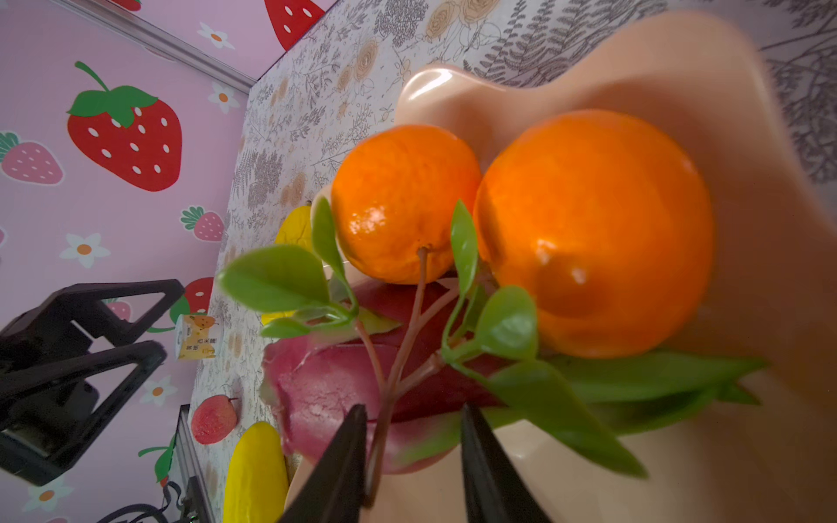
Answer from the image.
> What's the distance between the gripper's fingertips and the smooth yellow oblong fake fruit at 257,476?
It's 27.9cm.
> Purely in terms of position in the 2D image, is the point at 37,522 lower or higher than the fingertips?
The point at 37,522 is lower in the 2D image.
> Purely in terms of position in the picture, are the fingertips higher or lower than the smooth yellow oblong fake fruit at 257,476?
In the picture, the fingertips appear higher than the smooth yellow oblong fake fruit at 257,476.
